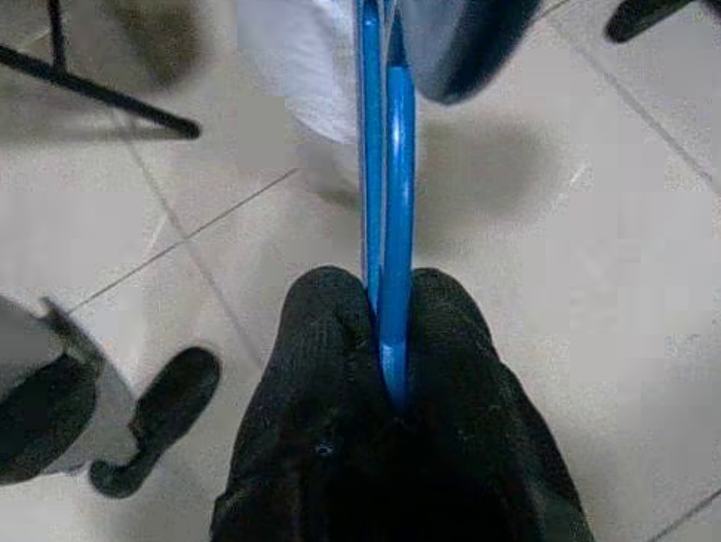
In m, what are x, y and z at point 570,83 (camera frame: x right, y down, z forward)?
(0.268, -0.240, 0.775)

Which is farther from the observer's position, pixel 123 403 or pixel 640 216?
pixel 640 216

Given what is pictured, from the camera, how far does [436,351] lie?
73mm

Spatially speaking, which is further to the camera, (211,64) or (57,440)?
(211,64)

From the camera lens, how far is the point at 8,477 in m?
0.34

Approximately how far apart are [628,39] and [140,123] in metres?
0.67

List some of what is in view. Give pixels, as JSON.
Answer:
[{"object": "blue hanger", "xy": [382, 131]}]

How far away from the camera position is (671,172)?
0.74 meters

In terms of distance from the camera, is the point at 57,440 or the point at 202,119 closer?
the point at 57,440

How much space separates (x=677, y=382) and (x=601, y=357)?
8.2 centimetres

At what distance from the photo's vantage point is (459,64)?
0.230 feet

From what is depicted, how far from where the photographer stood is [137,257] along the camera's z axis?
2.497 feet

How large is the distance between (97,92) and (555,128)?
0.57 metres

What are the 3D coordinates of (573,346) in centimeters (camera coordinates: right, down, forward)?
(24.1, 8.6, 69.6)

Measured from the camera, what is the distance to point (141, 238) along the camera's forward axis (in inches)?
30.24

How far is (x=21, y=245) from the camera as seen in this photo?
78.2 centimetres

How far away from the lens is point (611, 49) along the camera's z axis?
0.78 m

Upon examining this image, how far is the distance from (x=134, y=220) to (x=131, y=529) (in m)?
0.38
